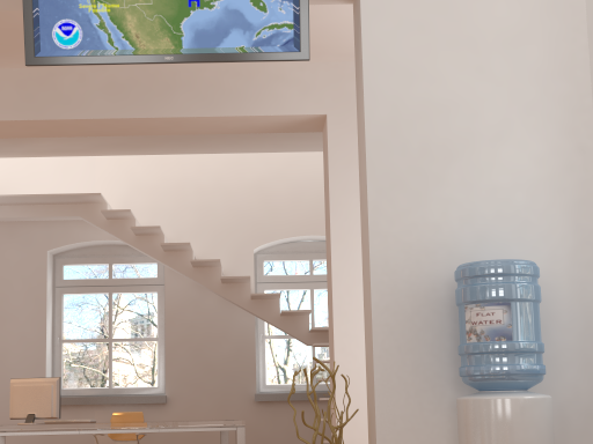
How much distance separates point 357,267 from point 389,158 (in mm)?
2457

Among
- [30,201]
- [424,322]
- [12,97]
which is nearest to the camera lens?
[424,322]

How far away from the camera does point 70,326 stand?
1325 cm

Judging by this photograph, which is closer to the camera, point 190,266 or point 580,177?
point 580,177

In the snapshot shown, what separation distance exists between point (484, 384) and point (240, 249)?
7.05 m

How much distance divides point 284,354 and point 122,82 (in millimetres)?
6429

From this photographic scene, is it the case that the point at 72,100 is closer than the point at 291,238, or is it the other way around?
the point at 72,100

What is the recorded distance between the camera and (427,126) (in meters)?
5.07

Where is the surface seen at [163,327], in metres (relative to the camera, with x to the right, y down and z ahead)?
(-1.50, 1.20, 11.53)

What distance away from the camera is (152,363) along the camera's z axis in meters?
13.2

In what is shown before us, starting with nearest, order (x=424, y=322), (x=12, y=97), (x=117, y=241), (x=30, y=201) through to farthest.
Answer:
1. (x=424, y=322)
2. (x=12, y=97)
3. (x=30, y=201)
4. (x=117, y=241)

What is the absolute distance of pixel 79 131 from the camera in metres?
7.85

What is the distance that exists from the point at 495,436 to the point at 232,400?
6.96 metres

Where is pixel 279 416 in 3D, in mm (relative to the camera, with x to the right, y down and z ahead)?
(-183, 2116, 11079)

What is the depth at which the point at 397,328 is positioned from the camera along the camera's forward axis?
4.88 metres

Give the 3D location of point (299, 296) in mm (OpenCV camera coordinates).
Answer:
(35, 979, 13425)

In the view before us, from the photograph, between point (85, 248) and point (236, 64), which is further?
point (85, 248)

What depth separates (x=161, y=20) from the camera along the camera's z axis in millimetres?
4999

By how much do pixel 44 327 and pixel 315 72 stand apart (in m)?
5.08

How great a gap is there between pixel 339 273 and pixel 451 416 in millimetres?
2661

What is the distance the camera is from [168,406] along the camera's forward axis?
11.1 meters

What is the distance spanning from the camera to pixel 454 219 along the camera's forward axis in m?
4.99

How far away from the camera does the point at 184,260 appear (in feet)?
35.0
